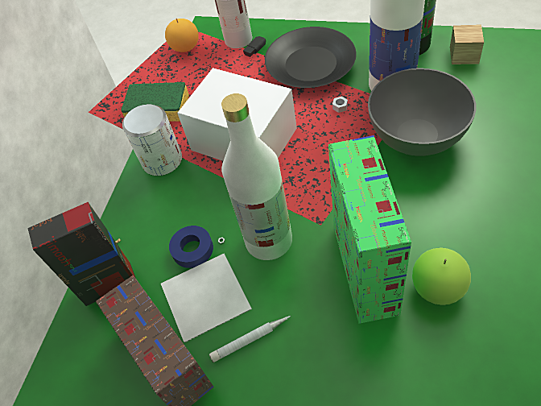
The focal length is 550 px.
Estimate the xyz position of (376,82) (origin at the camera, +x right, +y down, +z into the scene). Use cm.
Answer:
(19.5, -22.1, 100.7)

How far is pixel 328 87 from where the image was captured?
41.73 inches

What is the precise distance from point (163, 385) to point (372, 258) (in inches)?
11.42

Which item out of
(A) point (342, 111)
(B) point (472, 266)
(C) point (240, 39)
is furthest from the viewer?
(C) point (240, 39)

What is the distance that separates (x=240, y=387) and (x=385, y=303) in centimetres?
22.7

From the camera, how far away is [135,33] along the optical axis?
228.3 cm

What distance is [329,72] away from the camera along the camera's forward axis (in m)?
1.078

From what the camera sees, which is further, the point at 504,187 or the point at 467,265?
the point at 504,187

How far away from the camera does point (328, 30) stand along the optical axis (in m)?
1.125

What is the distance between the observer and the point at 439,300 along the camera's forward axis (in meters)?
0.739

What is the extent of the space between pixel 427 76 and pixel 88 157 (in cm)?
88.6

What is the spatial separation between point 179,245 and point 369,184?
0.347 meters

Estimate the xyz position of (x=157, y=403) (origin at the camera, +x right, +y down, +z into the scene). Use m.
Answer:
(-0.153, 0.272, 0.750)

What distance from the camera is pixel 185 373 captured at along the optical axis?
67.1 centimetres

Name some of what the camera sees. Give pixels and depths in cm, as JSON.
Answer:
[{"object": "marker", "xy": [245, 339], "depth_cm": 77.2}, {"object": "bowl", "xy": [421, 110], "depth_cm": 98.1}, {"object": "can", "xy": [152, 139], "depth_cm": 90.7}, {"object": "box", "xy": [81, 253], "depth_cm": 75.9}]

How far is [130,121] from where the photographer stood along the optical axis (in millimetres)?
915

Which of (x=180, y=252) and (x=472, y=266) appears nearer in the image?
(x=472, y=266)

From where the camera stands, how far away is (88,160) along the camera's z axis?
1.429m
